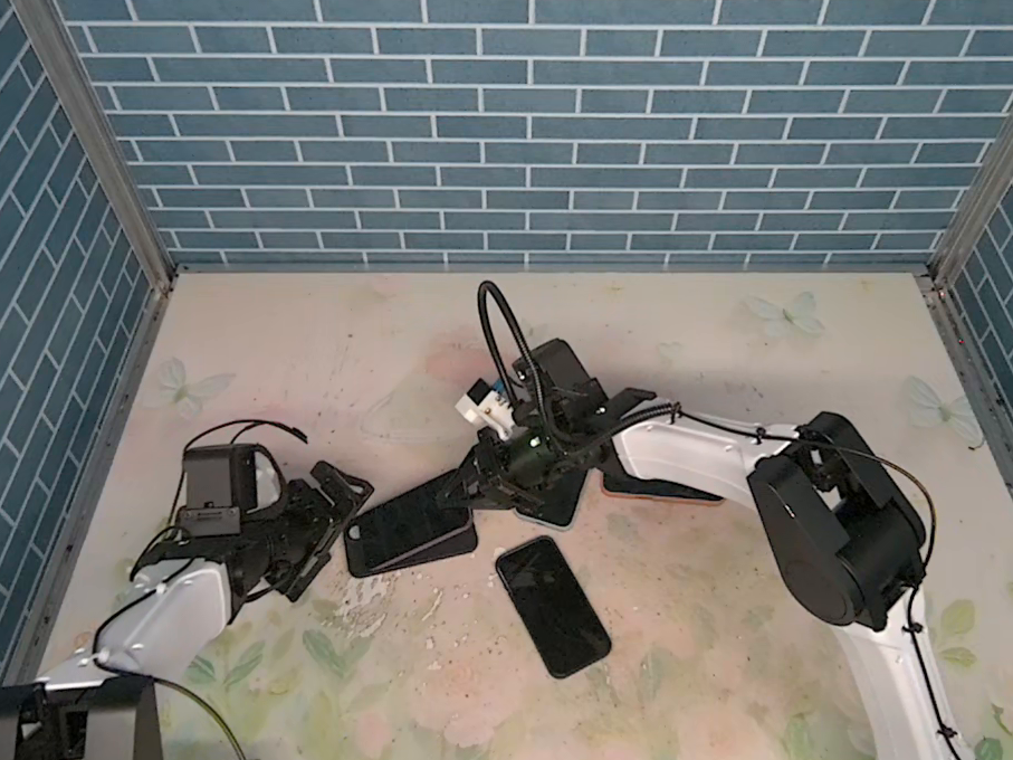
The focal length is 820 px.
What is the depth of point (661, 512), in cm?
98.1
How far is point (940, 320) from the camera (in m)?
1.219
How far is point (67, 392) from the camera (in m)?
1.031
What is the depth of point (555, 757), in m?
0.812
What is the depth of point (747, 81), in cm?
102.8
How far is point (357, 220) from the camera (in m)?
1.211
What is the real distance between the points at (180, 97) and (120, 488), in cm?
49.6
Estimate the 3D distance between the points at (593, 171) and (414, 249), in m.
0.305
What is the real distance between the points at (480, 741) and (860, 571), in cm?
44.1
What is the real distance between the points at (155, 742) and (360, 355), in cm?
70.8
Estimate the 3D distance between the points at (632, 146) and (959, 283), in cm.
56.6
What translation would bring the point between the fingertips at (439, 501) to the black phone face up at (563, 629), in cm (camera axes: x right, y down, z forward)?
13.6, 13.4, -2.4
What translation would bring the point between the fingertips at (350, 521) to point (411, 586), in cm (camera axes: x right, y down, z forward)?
6.6, 7.6, 1.5
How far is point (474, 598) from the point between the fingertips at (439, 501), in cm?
11.5
